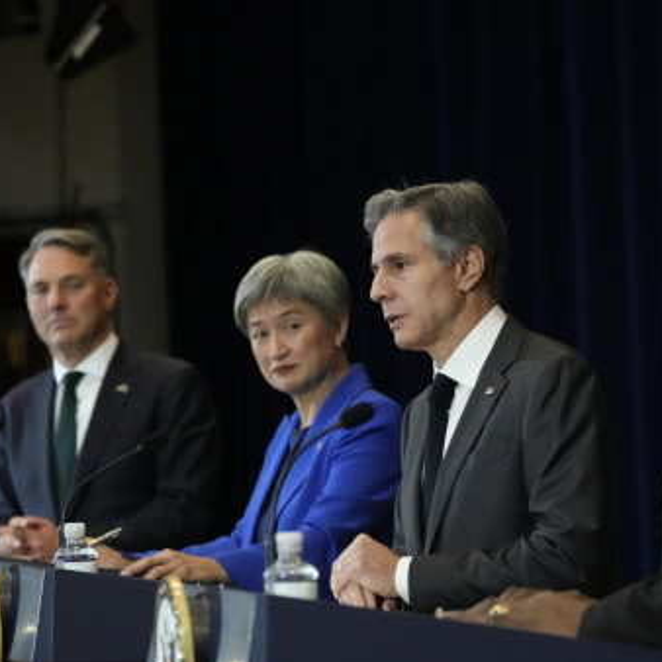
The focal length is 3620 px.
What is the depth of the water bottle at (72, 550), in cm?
647.4
